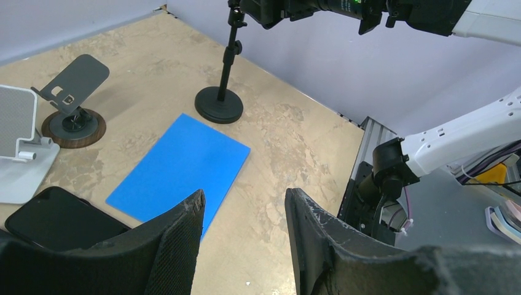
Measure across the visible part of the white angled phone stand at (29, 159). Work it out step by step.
Physical span ≈ 15.3 cm
Edges: (29, 90), (29, 199)
Span in the image = 199 - 90 = 109 px
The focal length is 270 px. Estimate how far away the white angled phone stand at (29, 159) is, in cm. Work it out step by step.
Depth = focal length × physical span / span in the image = 270 × 15.3 / 109 = 37.9 cm
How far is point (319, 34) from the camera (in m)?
0.70
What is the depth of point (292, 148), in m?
0.61
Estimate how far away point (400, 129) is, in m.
0.77
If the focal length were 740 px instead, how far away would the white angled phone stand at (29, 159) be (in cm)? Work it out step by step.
Depth = focal length × physical span / span in the image = 740 × 15.3 / 109 = 103.9 cm
